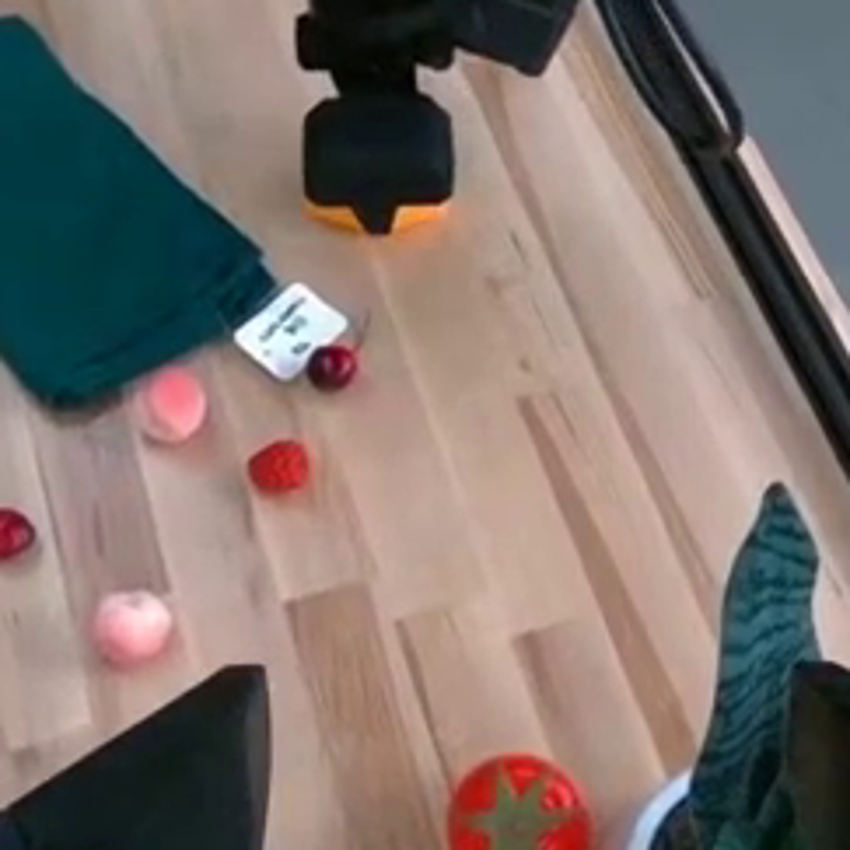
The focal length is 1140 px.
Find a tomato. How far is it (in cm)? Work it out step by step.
Position in the image: (519, 806)
Opposite edges: (449, 827), (592, 827)
Size in the image = 592 - 449 = 143 px
Physical size: about 5.4 cm
Distance from the camera = focal length * physical size / size in the image = 1140 * 5.4 / 143 = 43.0 cm
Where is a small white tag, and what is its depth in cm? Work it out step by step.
Position in the image: (299, 323)
Opposite edges: (259, 364), (321, 302)
Size in the image = sqrt((321 - 259)^2 + (364 - 302)^2) = 88 px
Physical size: about 4.5 cm
Distance from the camera = focal length * physical size / size in the image = 1140 * 4.5 / 88 = 58.3 cm
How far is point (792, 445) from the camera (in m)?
0.555
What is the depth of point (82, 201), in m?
0.567
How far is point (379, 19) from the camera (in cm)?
45.0
